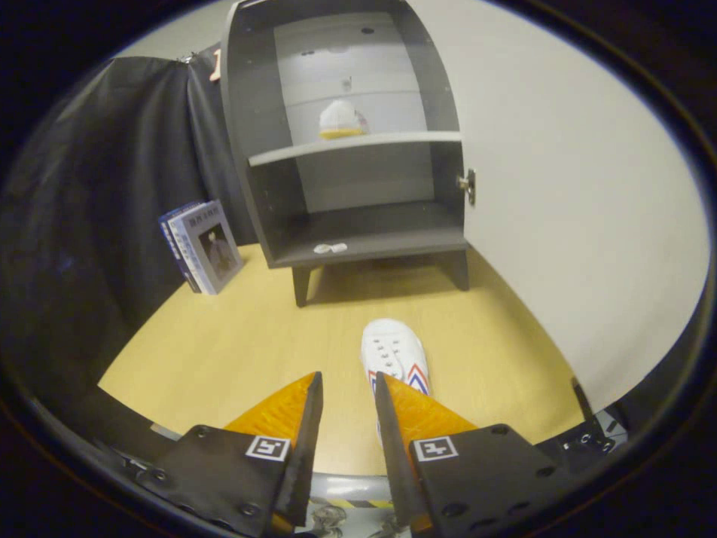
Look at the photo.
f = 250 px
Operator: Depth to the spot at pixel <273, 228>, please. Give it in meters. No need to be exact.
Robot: 0.41m.
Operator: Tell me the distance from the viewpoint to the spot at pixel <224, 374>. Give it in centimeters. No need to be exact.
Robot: 34cm.
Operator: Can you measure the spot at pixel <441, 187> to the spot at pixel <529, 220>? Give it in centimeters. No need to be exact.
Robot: 38cm.
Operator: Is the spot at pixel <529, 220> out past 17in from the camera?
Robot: No.
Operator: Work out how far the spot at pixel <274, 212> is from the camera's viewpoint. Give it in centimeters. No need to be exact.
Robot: 42cm.
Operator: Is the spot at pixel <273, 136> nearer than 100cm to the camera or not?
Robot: Yes.
